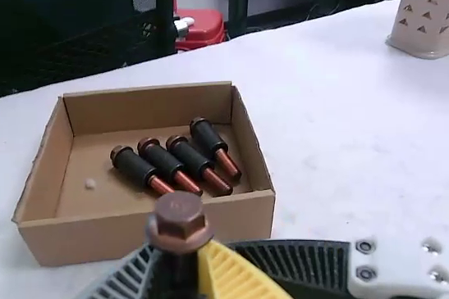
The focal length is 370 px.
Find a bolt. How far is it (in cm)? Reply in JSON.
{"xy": [178, 217], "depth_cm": 11.6}
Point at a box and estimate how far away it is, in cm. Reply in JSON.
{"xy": [96, 232], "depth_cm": 25.9}
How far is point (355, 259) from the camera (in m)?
0.126
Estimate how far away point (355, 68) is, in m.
0.464
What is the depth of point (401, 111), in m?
0.397
